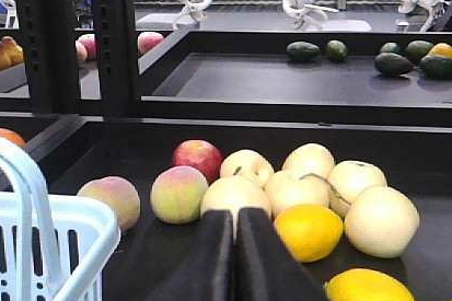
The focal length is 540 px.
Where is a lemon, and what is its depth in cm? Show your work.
Location: (310, 228)
Edge pixels: (295, 206), (328, 254)
Size in the image = sqrt((328 - 295)^2 + (254 - 206)^2) = 58 px
Real size ≈ 6.3 cm
Depth = focal length * real size / size in the image = 540 * 6.3 / 58 = 58.7 cm
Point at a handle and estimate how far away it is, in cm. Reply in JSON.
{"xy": [22, 171], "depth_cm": 30.7}
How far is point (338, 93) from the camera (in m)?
1.228
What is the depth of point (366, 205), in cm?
60.9
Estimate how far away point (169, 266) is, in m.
0.620
